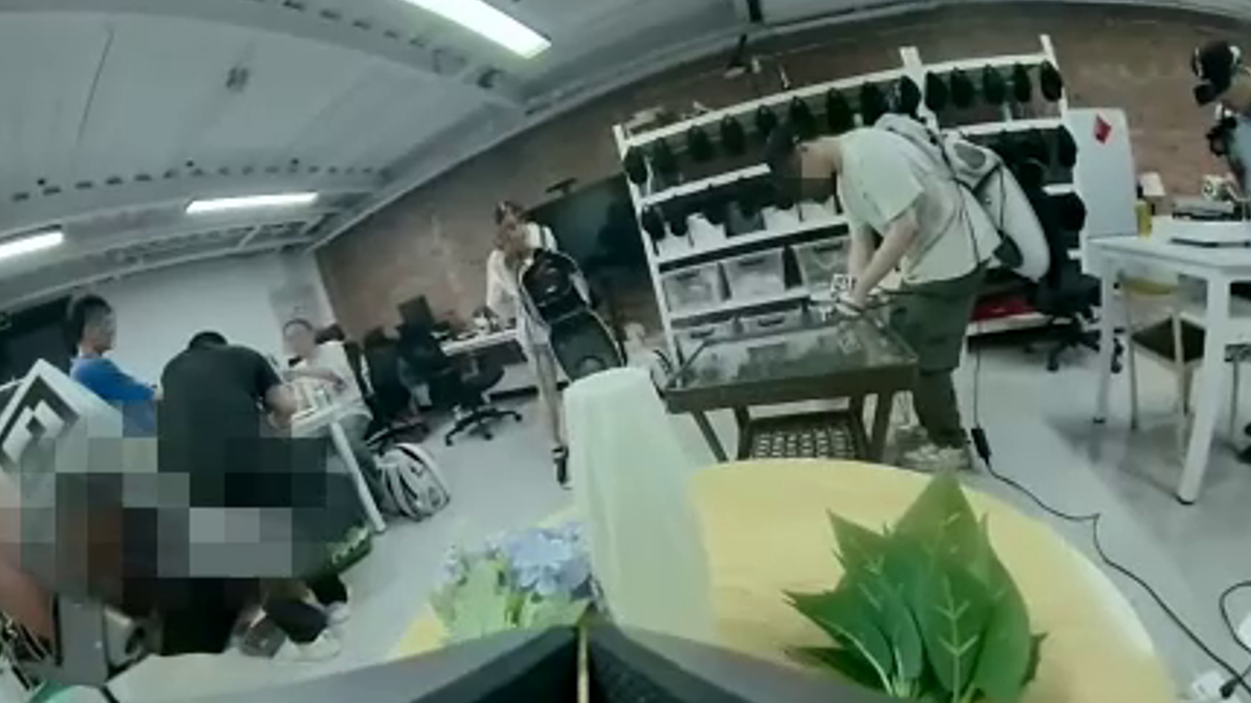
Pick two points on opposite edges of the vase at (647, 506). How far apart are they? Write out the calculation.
True span: about 6.5 cm
Edge pixels: (577, 518), (692, 499)
Apparent span = sqrt((692 - 577)^2 + (518 - 499)^2) = 117 px
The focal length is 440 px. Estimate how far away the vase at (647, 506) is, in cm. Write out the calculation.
Depth = focal length * true span / apparent span = 440 * 6.5 / 117 = 24.4 cm
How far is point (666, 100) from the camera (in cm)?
305.0
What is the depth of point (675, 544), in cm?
23.6
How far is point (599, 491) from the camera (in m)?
0.225
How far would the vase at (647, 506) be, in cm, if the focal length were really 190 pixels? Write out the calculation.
Depth = focal length * true span / apparent span = 190 * 6.5 / 117 = 10.6 cm
